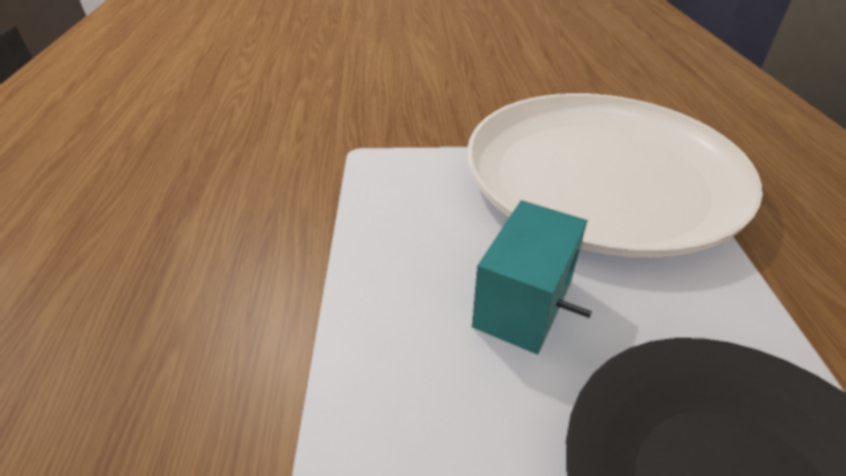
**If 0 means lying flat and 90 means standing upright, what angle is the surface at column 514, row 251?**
0 degrees

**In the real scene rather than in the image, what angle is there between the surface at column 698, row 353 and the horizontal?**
31 degrees

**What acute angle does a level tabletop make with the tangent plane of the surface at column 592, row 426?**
31 degrees

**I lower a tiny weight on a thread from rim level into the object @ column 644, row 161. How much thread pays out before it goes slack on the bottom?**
1.0 inches

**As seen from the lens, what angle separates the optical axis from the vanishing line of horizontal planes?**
41 degrees

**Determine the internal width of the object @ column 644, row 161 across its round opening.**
10.4 inches

